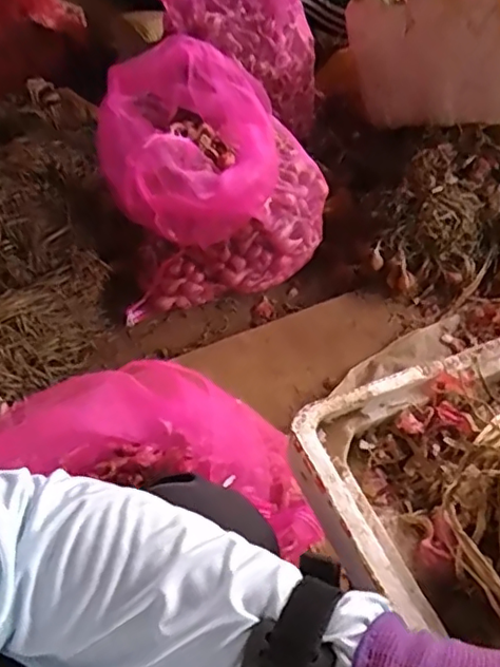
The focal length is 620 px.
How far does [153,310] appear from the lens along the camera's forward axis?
108.1 centimetres

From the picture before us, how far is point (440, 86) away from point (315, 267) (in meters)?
0.46

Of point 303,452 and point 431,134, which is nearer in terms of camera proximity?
point 303,452

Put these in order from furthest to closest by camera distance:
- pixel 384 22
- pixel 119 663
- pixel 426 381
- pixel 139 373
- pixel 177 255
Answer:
pixel 384 22 → pixel 177 255 → pixel 139 373 → pixel 426 381 → pixel 119 663

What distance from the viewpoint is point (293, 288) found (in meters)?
1.13

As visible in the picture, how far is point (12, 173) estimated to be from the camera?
1.13 m

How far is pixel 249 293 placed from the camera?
3.598 ft

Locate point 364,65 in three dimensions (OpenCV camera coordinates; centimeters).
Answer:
(23.8, -55.4, 129.6)

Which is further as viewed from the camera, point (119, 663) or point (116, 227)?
point (116, 227)

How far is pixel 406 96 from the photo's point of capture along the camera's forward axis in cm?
129.1

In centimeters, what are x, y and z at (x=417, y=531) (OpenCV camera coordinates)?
(11.4, 13.5, 41.7)

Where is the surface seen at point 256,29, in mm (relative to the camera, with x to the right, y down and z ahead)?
(13, -565, 1165)

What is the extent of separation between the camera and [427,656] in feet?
0.80

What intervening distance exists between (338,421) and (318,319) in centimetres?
64.2

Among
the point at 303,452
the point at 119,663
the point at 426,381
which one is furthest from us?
the point at 426,381

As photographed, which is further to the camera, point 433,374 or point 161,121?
point 161,121

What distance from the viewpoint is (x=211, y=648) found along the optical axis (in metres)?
0.26

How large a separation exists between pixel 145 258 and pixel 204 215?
16.7 centimetres

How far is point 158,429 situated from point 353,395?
337 millimetres

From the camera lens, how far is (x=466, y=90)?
1.24 metres

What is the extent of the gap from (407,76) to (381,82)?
56 mm

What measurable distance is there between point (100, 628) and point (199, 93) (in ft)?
3.08

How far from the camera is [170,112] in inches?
42.55
